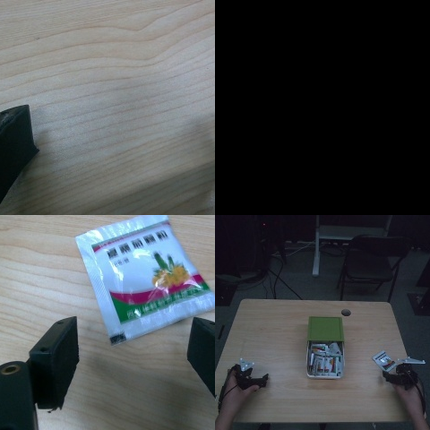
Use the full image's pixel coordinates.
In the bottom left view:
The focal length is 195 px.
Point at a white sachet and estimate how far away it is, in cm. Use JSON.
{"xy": [146, 278], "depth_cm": 12.8}
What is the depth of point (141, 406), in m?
0.104
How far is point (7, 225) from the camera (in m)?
0.163
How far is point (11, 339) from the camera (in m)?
0.125
